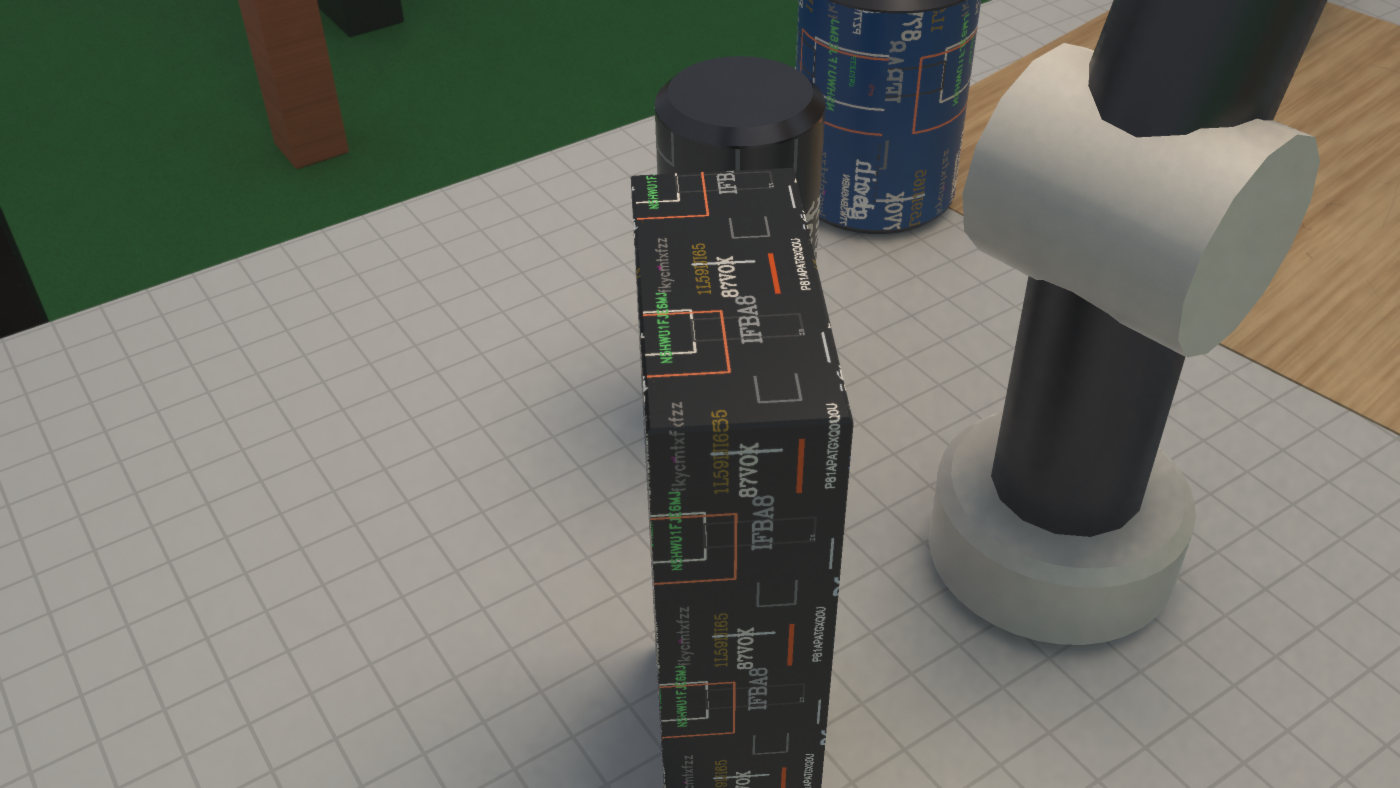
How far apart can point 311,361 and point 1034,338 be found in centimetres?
29.0

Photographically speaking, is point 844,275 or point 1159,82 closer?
point 1159,82

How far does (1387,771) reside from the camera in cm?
38.1

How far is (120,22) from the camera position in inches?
91.16

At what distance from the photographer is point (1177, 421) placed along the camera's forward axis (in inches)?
19.41

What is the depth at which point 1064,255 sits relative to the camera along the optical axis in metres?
0.339

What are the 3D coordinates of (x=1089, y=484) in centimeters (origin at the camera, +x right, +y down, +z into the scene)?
(11.4, 2.6, 38.9)

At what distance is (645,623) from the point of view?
1.393 feet

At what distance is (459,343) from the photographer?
0.532m

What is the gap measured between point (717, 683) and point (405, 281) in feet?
1.059

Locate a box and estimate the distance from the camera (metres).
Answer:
(739, 475), 0.248 metres

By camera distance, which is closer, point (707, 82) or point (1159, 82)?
point (1159, 82)

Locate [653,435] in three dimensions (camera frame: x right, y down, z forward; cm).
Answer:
(-0.8, 0.7, 24.0)

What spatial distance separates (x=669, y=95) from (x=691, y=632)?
0.635ft

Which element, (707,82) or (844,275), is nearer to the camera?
(707,82)

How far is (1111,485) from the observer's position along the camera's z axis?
390 millimetres

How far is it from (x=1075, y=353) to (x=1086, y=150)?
0.195 ft

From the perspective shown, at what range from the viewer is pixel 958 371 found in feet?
1.693
